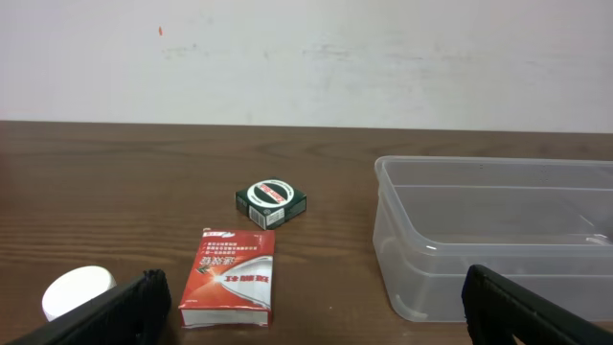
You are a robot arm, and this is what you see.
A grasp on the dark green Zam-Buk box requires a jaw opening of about 7 cm.
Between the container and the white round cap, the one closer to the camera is the white round cap.
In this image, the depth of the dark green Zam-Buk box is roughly 36 cm.
